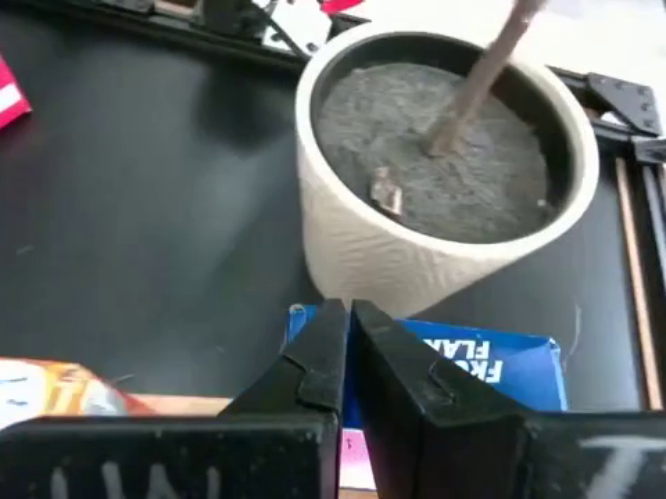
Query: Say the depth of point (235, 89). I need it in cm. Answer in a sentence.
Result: Looking through the camera, point (235, 89) is about 37.1 centimeters away.
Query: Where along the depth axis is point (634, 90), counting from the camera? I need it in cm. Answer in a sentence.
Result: The distance from the camera to point (634, 90) is 41.5 centimeters.
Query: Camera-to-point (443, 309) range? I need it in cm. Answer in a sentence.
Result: The distance between the lens and point (443, 309) is 30.7 centimeters.
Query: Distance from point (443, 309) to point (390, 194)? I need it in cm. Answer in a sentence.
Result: The 3D distance between point (390, 194) and point (443, 309) comes to 14.0 centimeters.
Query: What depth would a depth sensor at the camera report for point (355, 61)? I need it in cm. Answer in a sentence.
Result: The camera's distance to point (355, 61) comes out to 21.9 centimeters.
